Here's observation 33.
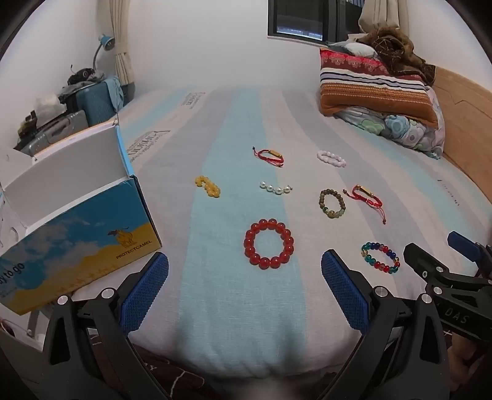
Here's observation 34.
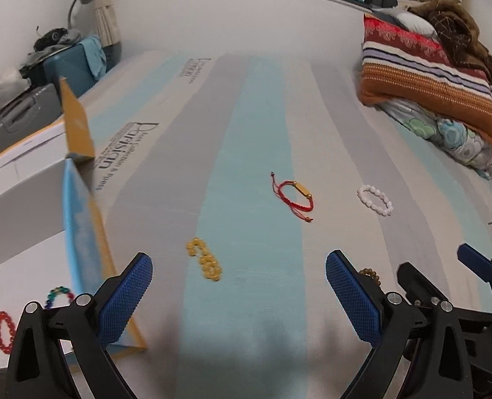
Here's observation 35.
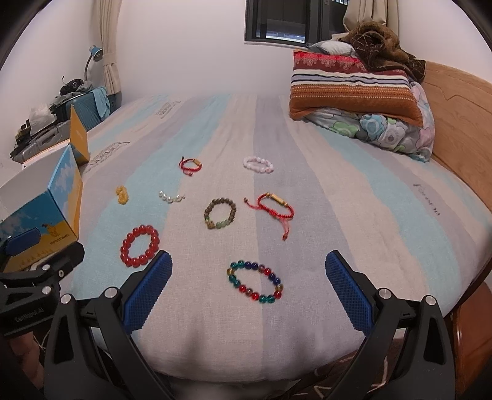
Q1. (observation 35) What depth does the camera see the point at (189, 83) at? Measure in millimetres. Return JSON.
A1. {"estimate_mm": 1081}

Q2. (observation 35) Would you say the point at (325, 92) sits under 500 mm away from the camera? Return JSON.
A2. {"estimate": false}

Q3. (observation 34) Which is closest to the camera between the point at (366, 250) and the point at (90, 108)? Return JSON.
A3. {"estimate": "point at (366, 250)"}

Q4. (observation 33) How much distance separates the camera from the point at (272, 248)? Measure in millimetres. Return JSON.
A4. {"estimate_mm": 246}

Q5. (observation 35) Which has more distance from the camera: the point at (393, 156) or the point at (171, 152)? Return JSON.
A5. {"estimate": "point at (393, 156)"}

